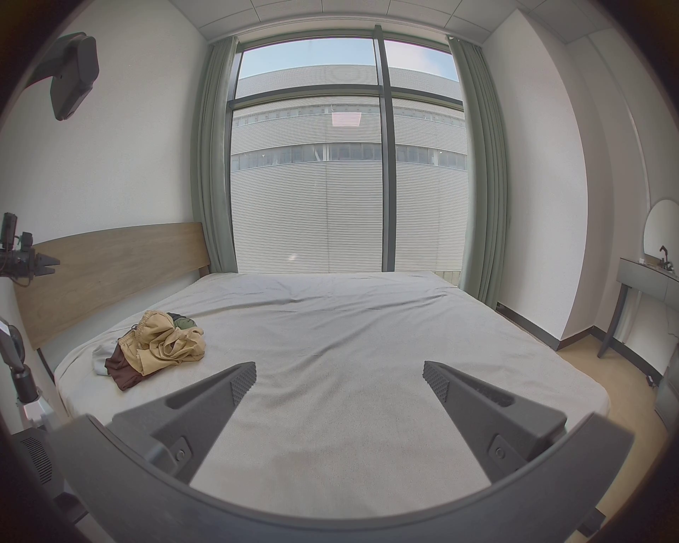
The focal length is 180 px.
### Work out how far point <441, 269> is from the camera's viewpoint. Give it in m. Roughly is fine. Just the number.
1.52

### Work out how far point <333, 287> is from the camera's viewpoint. Give it in m. Roughly is fine. Just the number.
1.14

### Work out how far point <374, 372> is from the camera's viewpoint. Give it in m. Roughly is fine. Just the number.
0.45

### Work out how far point <302, 294> is from the camera's viewpoint. Give it in m. Roughly is fine. Just the number.
1.03

### Work out how far point <481, 145> is from the camera's viewpoint. Give it in m. Roughly is fine. Just the number.
1.12

### Work out how far point <303, 110> is from the camera's viewpoint. Give it in m. Roughly is fine. Just the number.
1.30

